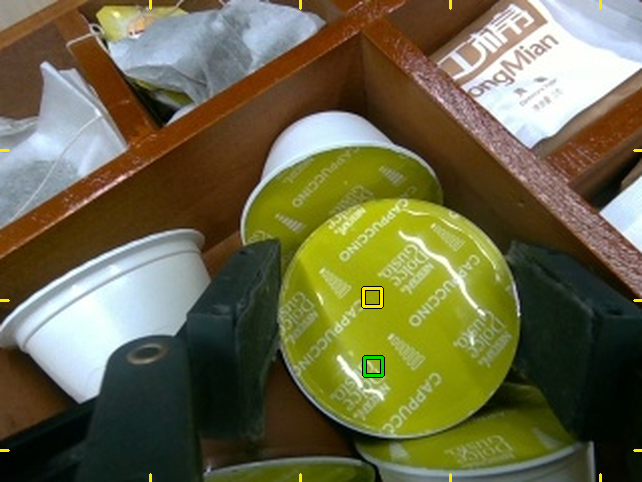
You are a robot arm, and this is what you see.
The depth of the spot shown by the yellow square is 9 cm.
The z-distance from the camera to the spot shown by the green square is 9 cm.
